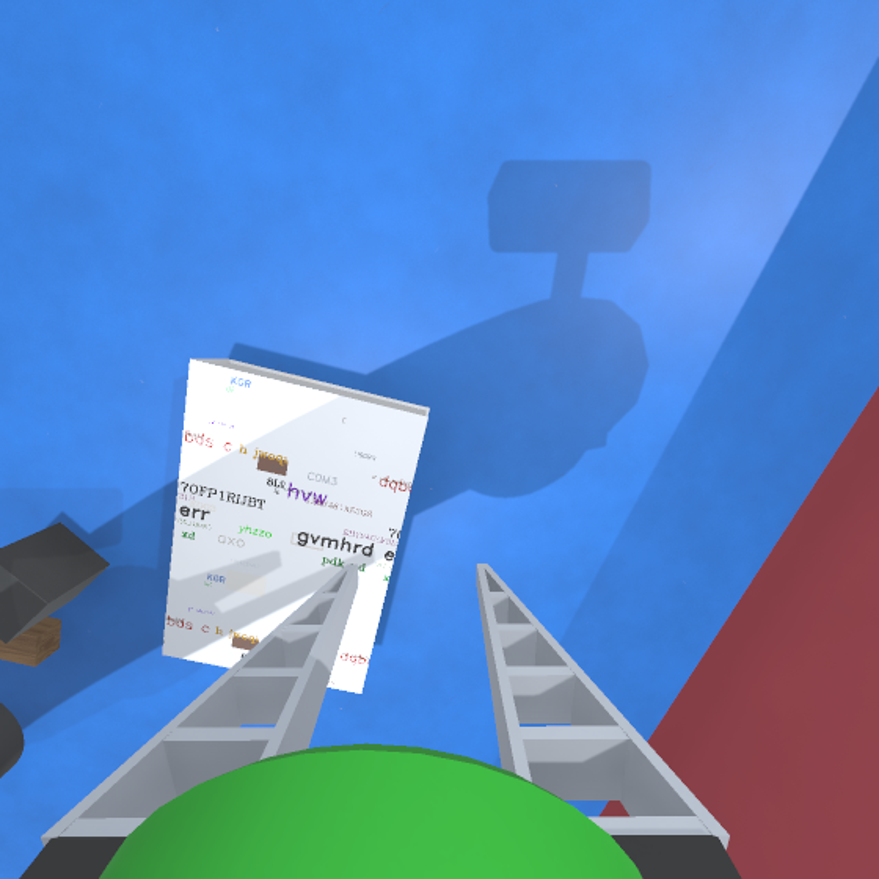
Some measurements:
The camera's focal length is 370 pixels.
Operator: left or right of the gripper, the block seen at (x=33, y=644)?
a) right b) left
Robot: b) left
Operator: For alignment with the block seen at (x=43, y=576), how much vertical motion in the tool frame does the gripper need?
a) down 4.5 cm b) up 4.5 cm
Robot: a) down 4.5 cm
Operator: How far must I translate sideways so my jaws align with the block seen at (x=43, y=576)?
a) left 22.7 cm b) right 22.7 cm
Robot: a) left 22.7 cm
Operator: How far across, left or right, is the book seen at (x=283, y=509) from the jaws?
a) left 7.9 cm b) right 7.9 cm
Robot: a) left 7.9 cm
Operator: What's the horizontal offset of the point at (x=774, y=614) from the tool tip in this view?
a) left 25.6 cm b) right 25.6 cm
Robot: b) right 25.6 cm
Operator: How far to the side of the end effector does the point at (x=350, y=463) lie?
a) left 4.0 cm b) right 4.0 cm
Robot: a) left 4.0 cm
